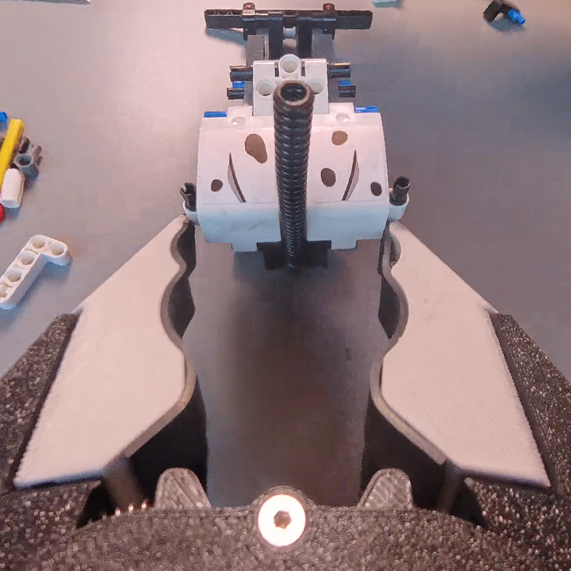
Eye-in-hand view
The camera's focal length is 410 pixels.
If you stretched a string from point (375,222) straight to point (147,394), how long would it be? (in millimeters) 81
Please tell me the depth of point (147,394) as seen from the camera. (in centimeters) 7.5
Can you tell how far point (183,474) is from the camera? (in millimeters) 63
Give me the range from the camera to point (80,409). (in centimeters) 7.2
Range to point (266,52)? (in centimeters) 23.5
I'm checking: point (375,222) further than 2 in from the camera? yep
